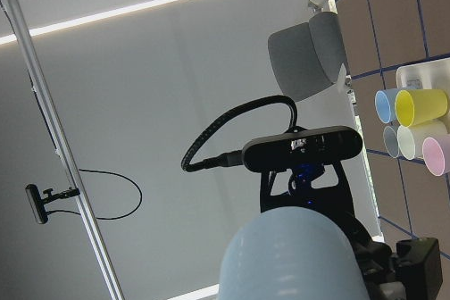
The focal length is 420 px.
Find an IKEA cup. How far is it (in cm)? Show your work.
Position in the image: (418, 106)
Edge pixels: (395, 108), (447, 108)
Size in pixels = 447 - 395 = 52 px
True size ≈ 10.3 cm
Distance from the camera = focal length × true size / size in pixels = 420 × 10.3 / 52 = 83.2 cm
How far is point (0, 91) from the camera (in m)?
2.224
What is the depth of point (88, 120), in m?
2.346
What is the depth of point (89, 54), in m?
2.270
